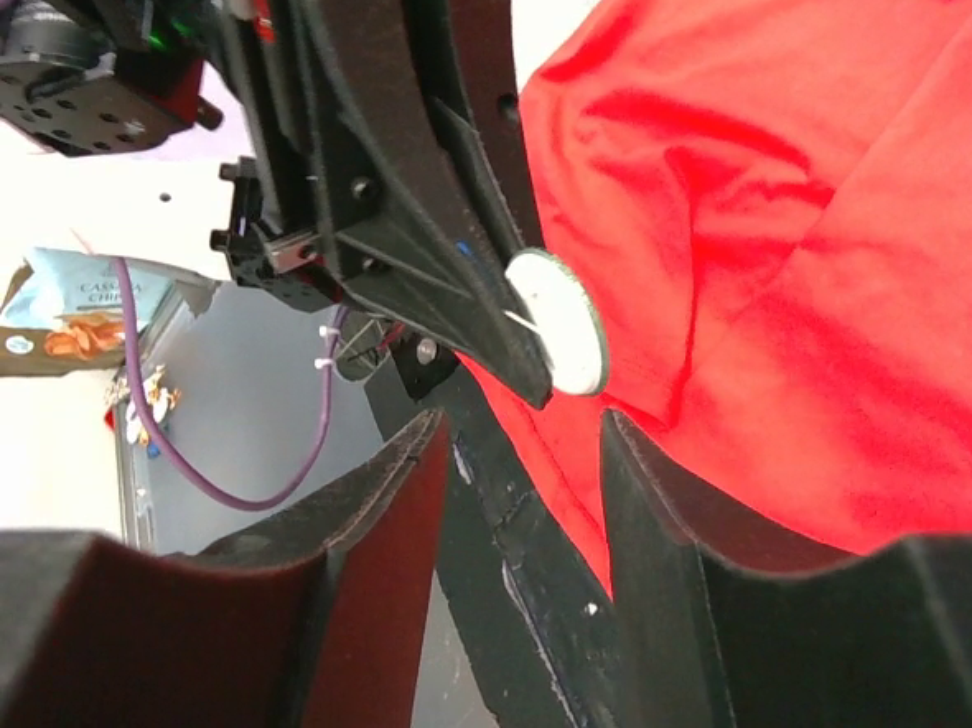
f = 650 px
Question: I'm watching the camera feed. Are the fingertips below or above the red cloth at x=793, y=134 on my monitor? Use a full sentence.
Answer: In the picture, the fingertips are below the red cloth at x=793, y=134.

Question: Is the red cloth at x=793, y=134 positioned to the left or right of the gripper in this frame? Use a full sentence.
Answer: The side of the gripper that the red cloth is on is the right.

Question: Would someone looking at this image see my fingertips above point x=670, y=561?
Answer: Yes.

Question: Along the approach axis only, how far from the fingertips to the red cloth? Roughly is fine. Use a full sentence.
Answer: In the pointing direction, the distance still to close between the jaws and the red cloth is 21 centimetres.

